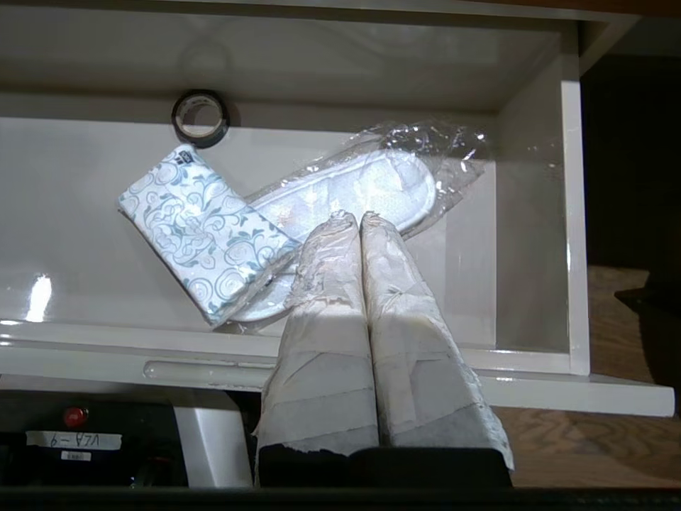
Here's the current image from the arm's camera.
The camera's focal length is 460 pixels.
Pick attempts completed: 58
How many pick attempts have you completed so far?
I have completed 58 pick attempts so far.

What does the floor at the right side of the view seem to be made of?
Wood, or a wood-look material

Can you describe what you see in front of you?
I'm looking down into an open, pale drawer with my two wrapped gripper fingers reaching over it. Inside are a roll of dark tape, a flat item with a blue and white swirling floral pattern, and a long white padded item in clear plastic. Part of a brown floor shows to the right, and some dark equipment with a red button-like part is at the lower left.

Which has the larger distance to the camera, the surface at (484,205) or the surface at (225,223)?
The surface at (484,205) is deeper.

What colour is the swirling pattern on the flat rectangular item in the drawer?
Blue, on white

